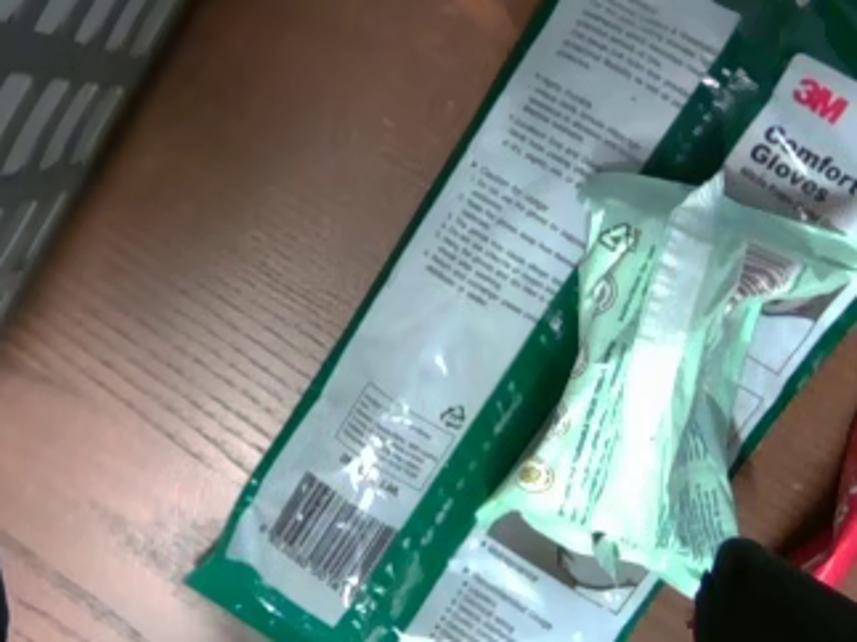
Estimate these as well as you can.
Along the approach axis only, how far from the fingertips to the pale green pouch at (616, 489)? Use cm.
12.3
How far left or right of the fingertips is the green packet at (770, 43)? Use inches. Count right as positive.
5.1
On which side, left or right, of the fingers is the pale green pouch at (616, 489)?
right
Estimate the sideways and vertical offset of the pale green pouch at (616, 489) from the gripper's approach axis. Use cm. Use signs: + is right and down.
(7.9, 8.8)
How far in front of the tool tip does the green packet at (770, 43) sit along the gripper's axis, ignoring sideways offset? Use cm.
19.5
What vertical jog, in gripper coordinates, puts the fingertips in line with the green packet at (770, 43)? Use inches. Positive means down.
-0.9
